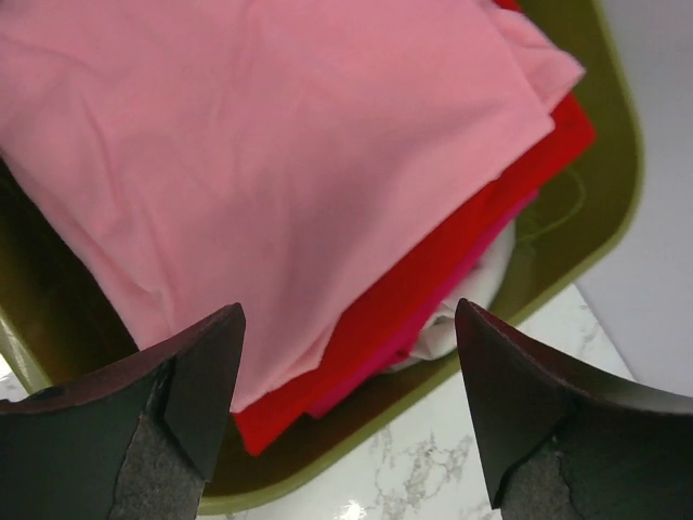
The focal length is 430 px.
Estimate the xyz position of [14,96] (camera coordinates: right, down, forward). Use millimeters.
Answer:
(-147, -71, 182)

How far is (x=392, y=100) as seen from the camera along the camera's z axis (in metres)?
0.19

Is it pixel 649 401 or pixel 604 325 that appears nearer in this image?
pixel 649 401

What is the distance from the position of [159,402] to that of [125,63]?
16.9 centimetres

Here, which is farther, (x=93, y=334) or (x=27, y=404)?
(x=93, y=334)

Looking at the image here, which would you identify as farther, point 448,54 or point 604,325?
point 604,325

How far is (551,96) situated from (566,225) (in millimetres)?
151

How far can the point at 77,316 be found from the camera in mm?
227

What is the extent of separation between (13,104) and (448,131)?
0.629ft

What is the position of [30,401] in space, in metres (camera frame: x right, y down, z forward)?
(-0.053, 0.023, 0.069)

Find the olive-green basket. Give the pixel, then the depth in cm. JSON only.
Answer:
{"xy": [610, 130], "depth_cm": 30.1}

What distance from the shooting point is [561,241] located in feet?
1.04

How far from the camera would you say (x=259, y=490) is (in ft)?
0.62

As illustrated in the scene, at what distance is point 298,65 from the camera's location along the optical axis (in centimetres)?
19.1

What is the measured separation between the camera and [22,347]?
0.15 meters

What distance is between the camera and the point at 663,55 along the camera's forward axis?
286 mm

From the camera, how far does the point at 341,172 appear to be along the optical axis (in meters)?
0.19

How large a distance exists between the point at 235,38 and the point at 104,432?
17.9 cm
